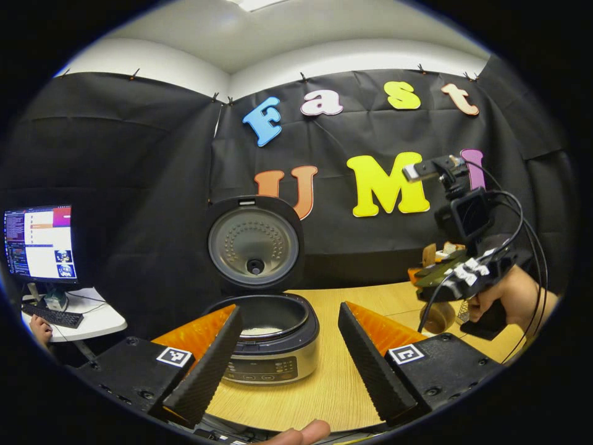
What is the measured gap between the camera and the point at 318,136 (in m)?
0.827

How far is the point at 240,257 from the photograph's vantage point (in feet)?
1.325

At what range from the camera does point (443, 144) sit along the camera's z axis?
591 millimetres

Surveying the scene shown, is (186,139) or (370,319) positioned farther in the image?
(186,139)

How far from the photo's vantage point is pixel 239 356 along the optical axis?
0.606ft

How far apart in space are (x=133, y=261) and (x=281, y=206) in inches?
30.15

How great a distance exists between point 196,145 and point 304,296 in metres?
1.036

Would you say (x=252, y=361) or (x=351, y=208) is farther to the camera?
(x=351, y=208)

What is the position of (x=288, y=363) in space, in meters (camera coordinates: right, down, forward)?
(-0.009, 0.215, 0.198)

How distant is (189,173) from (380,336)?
107.5 centimetres

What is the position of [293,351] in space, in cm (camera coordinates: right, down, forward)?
(-0.3, 18.9, 20.1)

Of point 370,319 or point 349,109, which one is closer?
point 370,319

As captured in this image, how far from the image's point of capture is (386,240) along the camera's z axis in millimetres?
720

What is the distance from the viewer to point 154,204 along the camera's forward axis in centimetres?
72.6

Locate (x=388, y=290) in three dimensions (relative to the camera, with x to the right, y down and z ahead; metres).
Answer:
(0.366, 0.304, 0.676)

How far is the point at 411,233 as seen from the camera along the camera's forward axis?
683mm

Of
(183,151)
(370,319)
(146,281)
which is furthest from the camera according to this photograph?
(183,151)

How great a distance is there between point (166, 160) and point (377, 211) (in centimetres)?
100.8

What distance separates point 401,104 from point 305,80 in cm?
57.7

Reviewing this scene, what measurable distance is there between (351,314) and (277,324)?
1.024ft

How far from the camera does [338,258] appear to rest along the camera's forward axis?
781mm

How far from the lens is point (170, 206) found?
793 millimetres

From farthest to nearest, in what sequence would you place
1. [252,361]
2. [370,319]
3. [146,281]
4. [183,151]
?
[183,151] > [146,281] > [252,361] > [370,319]
